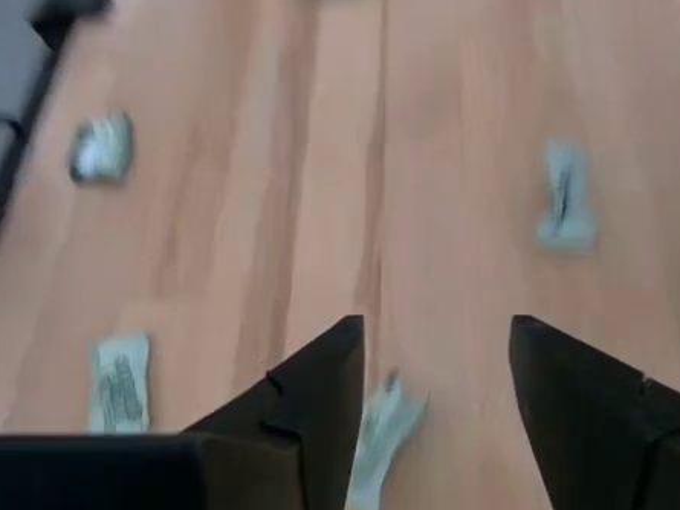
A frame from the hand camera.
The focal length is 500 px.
Operator: how far away is point <556, 324> from point <83, 158>
(in mm)
Robot: 290
Operator: Tell me how far it is between point <174, 127> and point <263, 260>. (in mm)
Robot: 119
Operator: Tell me the distance between point <527, 287> and point <667, 41>. (in mm)
Robot: 184
Operator: Which object lies further away from the lens, point <263, 260> or point <174, 127>?
Robot: point <174, 127>
Operator: Range to point <556, 324> in mm?
Robot: 221
Operator: Give me the range from the camera to point <633, 283>. (in mm)
Robot: 221
Operator: How far into the scene is point <527, 287>, counting from the camera in mm?
Robot: 231
